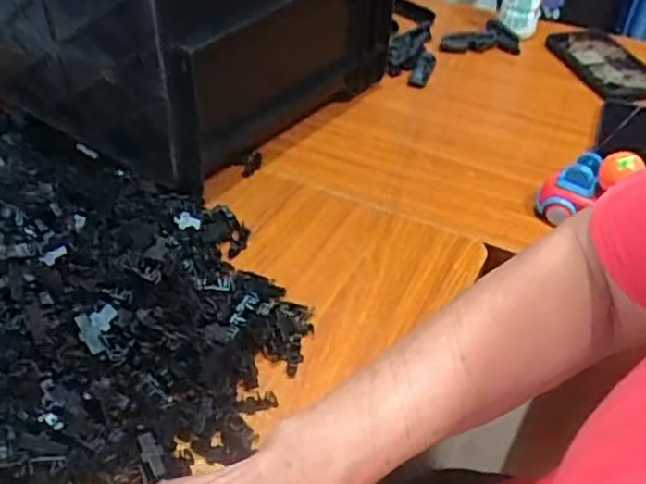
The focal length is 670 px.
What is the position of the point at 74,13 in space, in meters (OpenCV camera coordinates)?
(-0.205, -0.187, 0.562)

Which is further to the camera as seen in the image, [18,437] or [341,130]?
[341,130]

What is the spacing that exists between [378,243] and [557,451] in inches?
8.70

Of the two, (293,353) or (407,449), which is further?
(293,353)

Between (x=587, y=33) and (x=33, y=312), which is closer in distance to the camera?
(x=33, y=312)

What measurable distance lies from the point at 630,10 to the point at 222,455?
241.8 cm

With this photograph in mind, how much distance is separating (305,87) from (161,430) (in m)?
0.410

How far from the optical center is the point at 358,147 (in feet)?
2.316

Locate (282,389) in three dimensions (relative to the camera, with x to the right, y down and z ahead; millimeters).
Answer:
(-28, 102, 456)

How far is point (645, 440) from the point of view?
24.3 cm

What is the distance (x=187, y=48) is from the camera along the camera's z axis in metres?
0.521

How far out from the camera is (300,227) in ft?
1.959

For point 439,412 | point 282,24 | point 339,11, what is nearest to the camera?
point 439,412

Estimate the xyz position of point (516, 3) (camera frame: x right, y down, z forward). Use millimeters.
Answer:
(258, -316, 921)

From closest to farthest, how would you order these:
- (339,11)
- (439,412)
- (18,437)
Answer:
1. (439,412)
2. (18,437)
3. (339,11)

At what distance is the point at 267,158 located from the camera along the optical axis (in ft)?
2.210

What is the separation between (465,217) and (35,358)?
38.3cm

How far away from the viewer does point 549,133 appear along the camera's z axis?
75.0cm

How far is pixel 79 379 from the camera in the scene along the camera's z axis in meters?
0.408

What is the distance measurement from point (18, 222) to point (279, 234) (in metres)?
0.210

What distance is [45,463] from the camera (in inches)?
14.81

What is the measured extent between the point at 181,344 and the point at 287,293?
0.341 feet

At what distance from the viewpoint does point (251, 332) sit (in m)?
0.475
